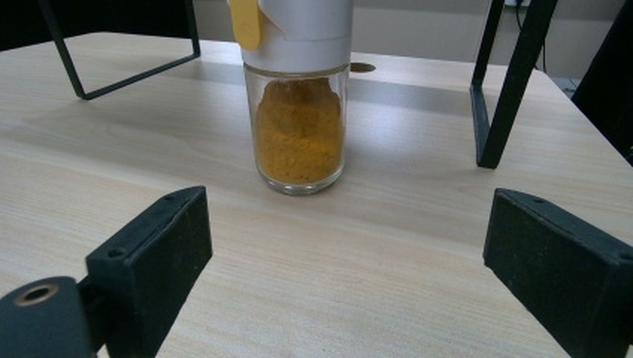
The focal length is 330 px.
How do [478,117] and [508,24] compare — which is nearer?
[478,117]

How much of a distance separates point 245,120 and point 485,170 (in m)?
0.175

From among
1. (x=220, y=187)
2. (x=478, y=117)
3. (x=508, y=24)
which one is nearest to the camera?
(x=220, y=187)

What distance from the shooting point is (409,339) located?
4.43 inches

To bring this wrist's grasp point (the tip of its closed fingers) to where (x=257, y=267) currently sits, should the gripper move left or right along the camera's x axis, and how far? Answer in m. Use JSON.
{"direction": "left", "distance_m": 0.034}

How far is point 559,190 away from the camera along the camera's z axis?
0.608 feet

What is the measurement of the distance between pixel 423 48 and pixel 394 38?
125 mm

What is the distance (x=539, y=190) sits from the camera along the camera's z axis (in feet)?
0.607

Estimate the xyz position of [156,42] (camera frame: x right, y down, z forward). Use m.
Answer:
(-0.235, -0.201, 0.474)

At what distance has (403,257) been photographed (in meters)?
0.143

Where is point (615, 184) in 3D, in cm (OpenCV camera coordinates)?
(17.7, 0.3, 19.0)

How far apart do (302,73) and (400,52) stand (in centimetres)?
138.8

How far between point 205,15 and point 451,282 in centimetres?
183.3

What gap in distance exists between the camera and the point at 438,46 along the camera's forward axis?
1.315m

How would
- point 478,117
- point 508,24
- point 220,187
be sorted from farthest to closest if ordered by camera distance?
point 508,24 > point 478,117 > point 220,187

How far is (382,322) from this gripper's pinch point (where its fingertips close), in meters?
0.048

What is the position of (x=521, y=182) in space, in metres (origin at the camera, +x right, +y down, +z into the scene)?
(0.121, 0.002, 0.190)

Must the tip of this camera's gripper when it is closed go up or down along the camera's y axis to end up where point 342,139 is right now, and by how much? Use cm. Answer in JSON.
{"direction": "up", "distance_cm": 2.7}

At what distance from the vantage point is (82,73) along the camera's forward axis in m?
0.350

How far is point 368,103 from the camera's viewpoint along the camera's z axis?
287mm

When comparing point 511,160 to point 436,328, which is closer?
point 436,328

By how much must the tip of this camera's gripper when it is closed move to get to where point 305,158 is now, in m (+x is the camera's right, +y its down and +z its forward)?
(-0.014, -0.017, 0.049)

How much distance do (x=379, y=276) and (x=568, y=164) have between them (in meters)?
0.162

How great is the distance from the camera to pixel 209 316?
11.8 centimetres

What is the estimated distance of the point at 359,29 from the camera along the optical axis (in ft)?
4.551

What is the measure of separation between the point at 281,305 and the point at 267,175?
73 mm

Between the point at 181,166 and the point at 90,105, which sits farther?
the point at 90,105
